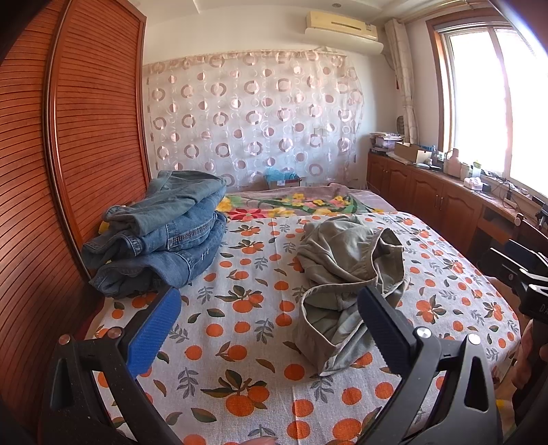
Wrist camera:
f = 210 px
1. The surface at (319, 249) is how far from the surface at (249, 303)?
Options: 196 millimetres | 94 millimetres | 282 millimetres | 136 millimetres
136 millimetres
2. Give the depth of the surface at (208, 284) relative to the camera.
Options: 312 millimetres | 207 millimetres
312 millimetres
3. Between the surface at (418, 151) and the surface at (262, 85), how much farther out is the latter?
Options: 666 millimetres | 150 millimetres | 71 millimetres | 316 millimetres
316 millimetres
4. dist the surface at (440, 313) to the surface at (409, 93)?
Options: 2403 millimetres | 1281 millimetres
2403 millimetres
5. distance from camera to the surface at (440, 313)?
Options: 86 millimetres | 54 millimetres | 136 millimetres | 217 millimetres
217 millimetres
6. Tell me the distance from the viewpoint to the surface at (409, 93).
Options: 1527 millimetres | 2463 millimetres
1527 millimetres
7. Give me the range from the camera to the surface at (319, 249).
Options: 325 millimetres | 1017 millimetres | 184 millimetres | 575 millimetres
325 millimetres
